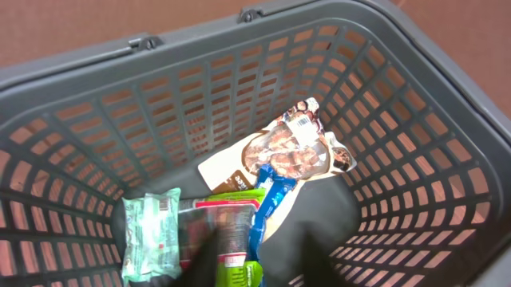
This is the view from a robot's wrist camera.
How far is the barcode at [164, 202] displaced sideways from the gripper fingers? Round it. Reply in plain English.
The sideways correction needed to align the end effector with the barcode at [164, 202] is 13 cm to the left.
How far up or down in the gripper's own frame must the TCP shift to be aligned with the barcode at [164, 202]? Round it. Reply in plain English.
The up/down offset of the barcode at [164, 202] from the tool axis, in gripper coordinates, is 17 cm down.
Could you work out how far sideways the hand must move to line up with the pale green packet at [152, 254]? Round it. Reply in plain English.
Relative to the jaws, the side-to-side position of the pale green packet at [152, 254] is 14 cm to the left.
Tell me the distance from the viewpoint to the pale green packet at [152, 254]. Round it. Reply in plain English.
From where the picture was taken, the pale green packet at [152, 254] is about 34 cm away.
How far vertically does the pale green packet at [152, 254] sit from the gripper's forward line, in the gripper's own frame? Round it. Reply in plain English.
Relative to where the jaws point in the wrist view, the pale green packet at [152, 254] is 21 cm down.
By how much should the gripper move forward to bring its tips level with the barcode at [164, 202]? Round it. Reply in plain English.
Moving straight along its axis, the tool tip reaches the level of the barcode at [164, 202] after 23 cm.
